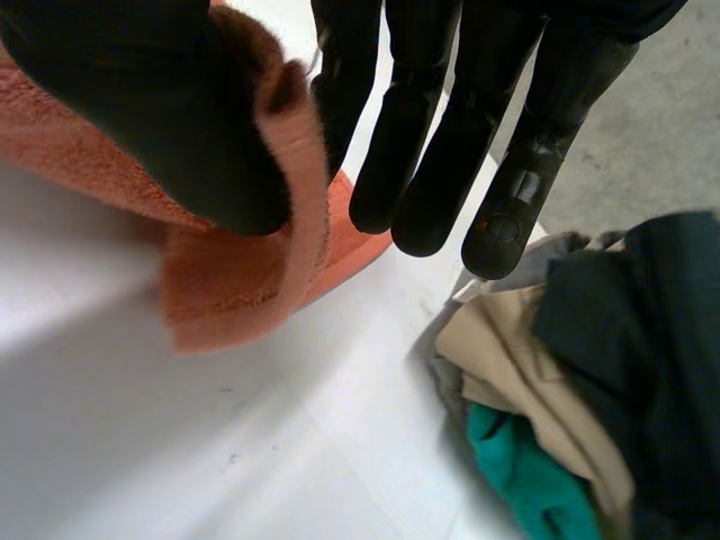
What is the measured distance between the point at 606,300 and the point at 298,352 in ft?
0.58

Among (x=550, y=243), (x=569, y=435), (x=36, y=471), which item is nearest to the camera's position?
(x=36, y=471)

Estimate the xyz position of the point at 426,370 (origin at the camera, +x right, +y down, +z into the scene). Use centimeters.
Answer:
(5.5, 8.1, 34.3)

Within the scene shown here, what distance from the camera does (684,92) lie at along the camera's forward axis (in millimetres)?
536

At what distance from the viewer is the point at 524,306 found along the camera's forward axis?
0.876ft

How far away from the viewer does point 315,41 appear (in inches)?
18.58

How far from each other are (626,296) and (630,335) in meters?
0.02

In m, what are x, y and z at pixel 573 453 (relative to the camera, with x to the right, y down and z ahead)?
(0.123, 0.107, 0.250)

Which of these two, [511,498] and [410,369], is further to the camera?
[410,369]

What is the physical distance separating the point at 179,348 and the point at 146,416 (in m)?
0.03

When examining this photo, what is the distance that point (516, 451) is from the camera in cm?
27.4

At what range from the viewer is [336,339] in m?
0.30

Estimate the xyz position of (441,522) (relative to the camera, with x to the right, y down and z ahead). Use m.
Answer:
(0.055, 0.165, 0.283)

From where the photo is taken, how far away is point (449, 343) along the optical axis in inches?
11.42

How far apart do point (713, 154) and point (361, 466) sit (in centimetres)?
58.1

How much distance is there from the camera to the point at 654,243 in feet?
0.77

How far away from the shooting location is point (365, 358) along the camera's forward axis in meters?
0.31

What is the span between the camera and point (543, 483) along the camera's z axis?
255mm

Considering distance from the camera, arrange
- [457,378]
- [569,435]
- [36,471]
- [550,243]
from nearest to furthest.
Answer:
[36,471], [569,435], [457,378], [550,243]

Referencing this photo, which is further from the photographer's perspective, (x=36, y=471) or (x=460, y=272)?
(x=460, y=272)

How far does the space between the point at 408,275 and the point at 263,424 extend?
0.19 metres

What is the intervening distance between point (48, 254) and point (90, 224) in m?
0.03
